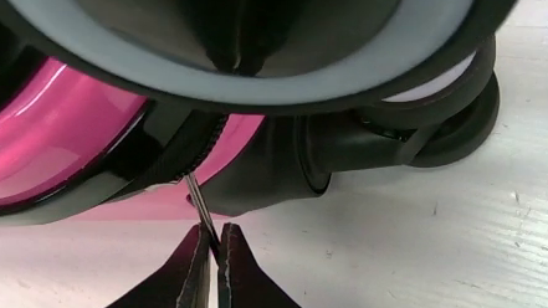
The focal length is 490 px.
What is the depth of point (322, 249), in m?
0.215
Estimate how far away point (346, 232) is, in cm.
21.2
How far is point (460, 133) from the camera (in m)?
0.185
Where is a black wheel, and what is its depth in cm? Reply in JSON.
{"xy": [462, 134], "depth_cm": 18.5}
